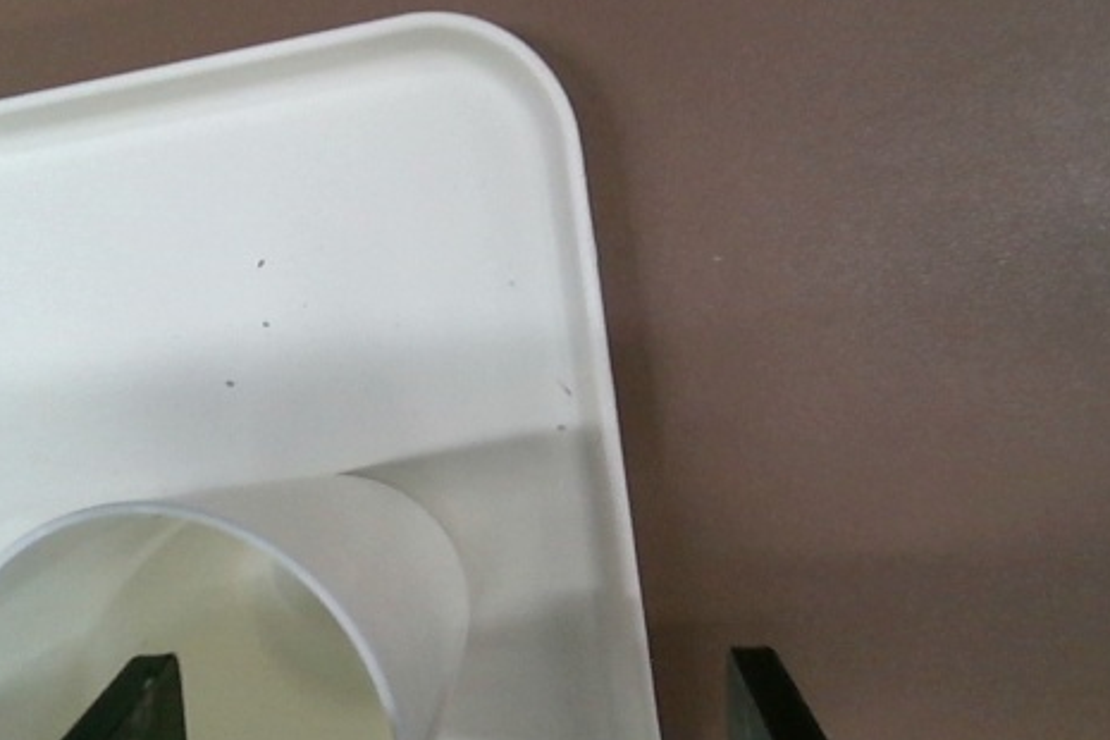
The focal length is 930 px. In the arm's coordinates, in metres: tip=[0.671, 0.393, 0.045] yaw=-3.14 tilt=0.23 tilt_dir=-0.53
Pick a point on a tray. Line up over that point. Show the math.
Tray: at (297, 256)
Where the gripper would land: (455, 667)
Offset right in the image ~ -0.047 m
Offset up in the image ~ 0.077 m
Image right, in the arm's axes = (cos(yaw), sin(yaw)) = (cos(-3.14), sin(-3.14)) = (-1.000, -0.002)
Image up, in the arm's axes = (-sin(yaw), cos(yaw)) = (0.002, -1.000)
Move = offset right * image right + offset up * image up = -0.047 * (-1.000, -0.002) + 0.077 * (0.002, -1.000) = (0.047, -0.077) m
New position = tip + move = (0.671, 0.393) + (0.047, -0.077) = (0.718, 0.316) m
Length of the move = sqrt(0.047**2 + (-0.077)**2) = 0.090 m
Lined up to begin with (within 0.02 m)? 0.090 >= 0.02, so no
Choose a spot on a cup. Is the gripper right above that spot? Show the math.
Cup: at (311, 695)
Where the gripper would land: (455, 667)
Offset right in the image ~ -0.043 m
Offset up in the image ~ -0.022 m
Image right, in the arm's axes = (cos(yaw), sin(yaw)) = (cos(-3.14), sin(-3.14)) = (-1.000, -0.002)
Image up, in the arm's axes = (-sin(yaw), cos(yaw)) = (0.002, -1.000)
Move = offset right * image right + offset up * image up = -0.043 * (-1.000, -0.002) + (-0.022) * (0.002, -1.000) = (0.043, 0.022) m
New position = tip + move = (0.671, 0.393) + (0.043, 0.022) = (0.714, 0.415) m
Length of the move = sqrt(0.043**2 + 0.022**2) = 0.048 m
Lined up (within 0.02 m)? 0.048 >= 0.02, so no
